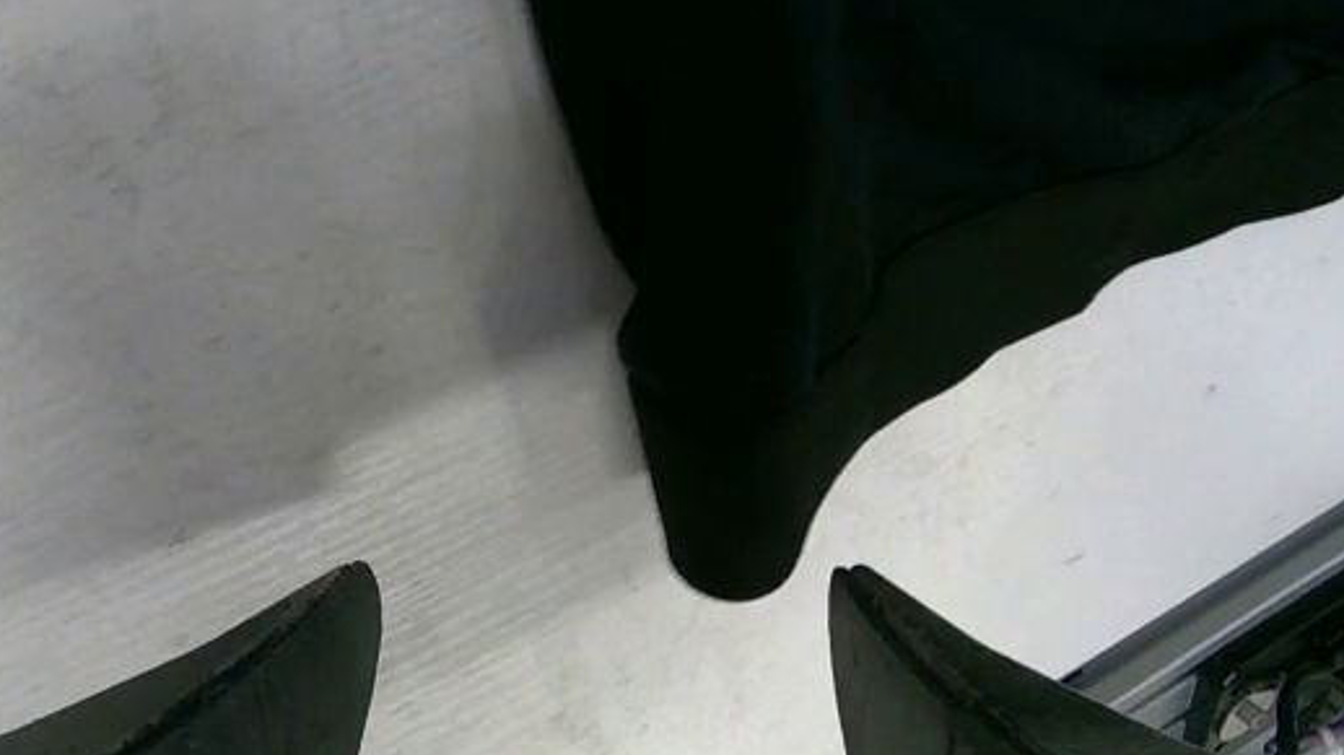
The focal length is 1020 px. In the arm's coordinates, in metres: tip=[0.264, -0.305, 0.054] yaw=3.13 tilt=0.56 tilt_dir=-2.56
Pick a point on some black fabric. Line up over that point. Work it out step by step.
Black fabric: at (896, 84)
Where the gripper would land: (512, 452)
Gap right in the image ~ 0.070 m
Gap up in the image ~ 0.057 m
Image right, in the arm's axes = (cos(yaw), sin(yaw)) = (cos(3.13), sin(3.13)) = (-1.000, 0.012)
Image up, in the arm's axes = (-sin(yaw), cos(yaw)) = (-0.012, -1.000)
Move = gap right * image right + gap up * image up = 0.070 * (-1.000, 0.012) + 0.057 * (-0.012, -1.000) = (-0.071, -0.056) m
Goal = tip + move = (0.264, -0.305) + (-0.071, -0.056) = (0.193, -0.361) m
Distance to move = sqrt((-0.071)**2 + (-0.056)**2) = 0.090 m
Lined up before the move (within 0.02 m)? 0.090 >= 0.02, so no
